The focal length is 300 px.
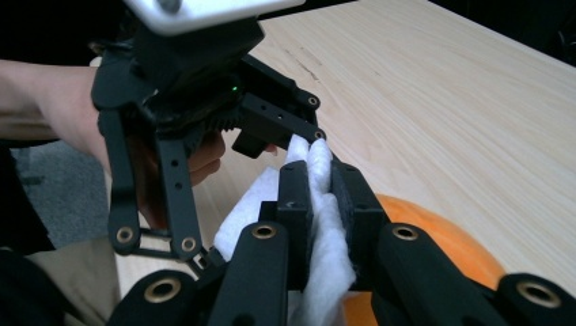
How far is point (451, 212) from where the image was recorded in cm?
25.1

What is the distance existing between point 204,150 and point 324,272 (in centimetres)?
12.2

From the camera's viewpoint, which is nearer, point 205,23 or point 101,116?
point 205,23

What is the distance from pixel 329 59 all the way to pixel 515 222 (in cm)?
29.7

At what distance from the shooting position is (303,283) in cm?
7.6

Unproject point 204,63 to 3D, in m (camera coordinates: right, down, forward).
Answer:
(-0.034, -0.041, 0.119)

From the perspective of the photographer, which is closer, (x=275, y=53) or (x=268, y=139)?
(x=268, y=139)

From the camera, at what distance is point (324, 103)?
13.87 inches

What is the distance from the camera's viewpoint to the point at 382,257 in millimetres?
65

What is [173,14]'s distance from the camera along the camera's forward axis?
9.3 cm

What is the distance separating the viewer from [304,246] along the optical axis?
0.075m

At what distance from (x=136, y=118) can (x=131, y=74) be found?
20 mm

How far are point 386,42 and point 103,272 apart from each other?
0.480 metres

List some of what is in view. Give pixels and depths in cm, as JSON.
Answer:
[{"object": "white wipe", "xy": [319, 224], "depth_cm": 8.7}]

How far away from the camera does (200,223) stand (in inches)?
9.63

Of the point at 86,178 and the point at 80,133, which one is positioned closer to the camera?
the point at 80,133

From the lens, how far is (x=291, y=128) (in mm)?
157

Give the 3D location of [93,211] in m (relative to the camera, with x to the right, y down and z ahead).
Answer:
(-0.695, 0.170, 1.049)
